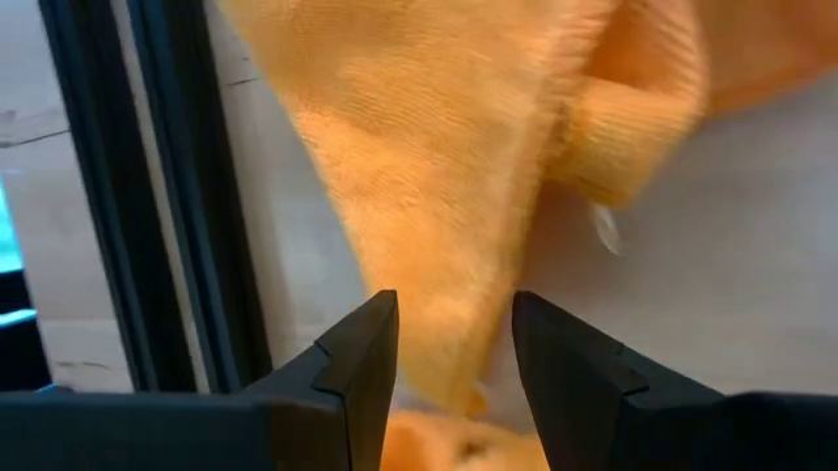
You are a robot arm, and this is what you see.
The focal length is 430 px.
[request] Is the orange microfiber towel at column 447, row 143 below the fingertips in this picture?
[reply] No
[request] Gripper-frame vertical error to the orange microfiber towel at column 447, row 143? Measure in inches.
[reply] Up 1.6in
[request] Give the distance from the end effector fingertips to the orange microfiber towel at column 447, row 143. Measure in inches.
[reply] About 1.7in
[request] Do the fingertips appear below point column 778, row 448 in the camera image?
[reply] No
